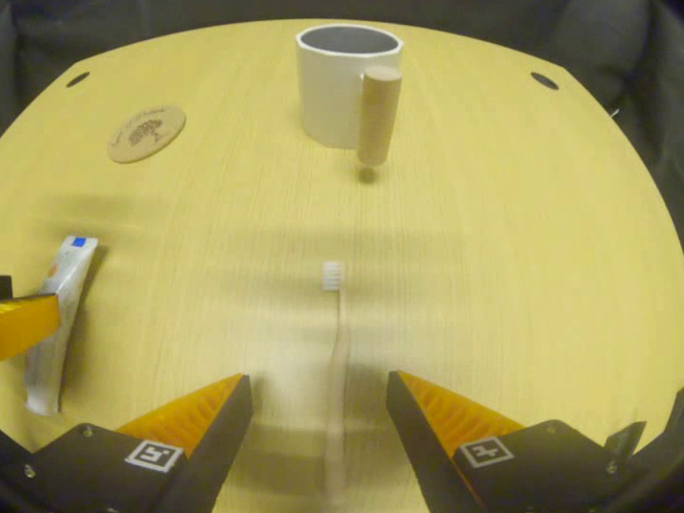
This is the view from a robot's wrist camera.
How much distance lies between the spot at <223, 197> and the cup at <341, 84>, point to point?
(A) 22.9 centimetres
(B) 12.9 centimetres
Answer: B
Estimate the distance between the camera and the cup at <341, 84>.
(A) 3.8 centimetres
(B) 17.9 centimetres
(C) 8.2 centimetres
(D) 1.8 centimetres
Answer: B
Not the pixel distance, the real one: how far is the toothbrush at <335, 376> from the spot at <254, 228>?
(A) 31.3 centimetres
(B) 19.7 centimetres
(C) 49.7 centimetres
(D) 12.4 centimetres
Answer: D
What distance is there between the spot at <366, 264> and the spot at <109, 226>?
(A) 55.3 centimetres
(B) 21.4 centimetres
(C) 34.4 centimetres
Answer: B
What distance separates the toothbrush at <335, 376> from the camera?
(A) 25.0 centimetres
(B) 16.9 centimetres
Answer: B
Tell which is farther away: the spot at <133, 70> or the spot at <366, 264>.
(A) the spot at <366, 264>
(B) the spot at <133, 70>
Answer: B
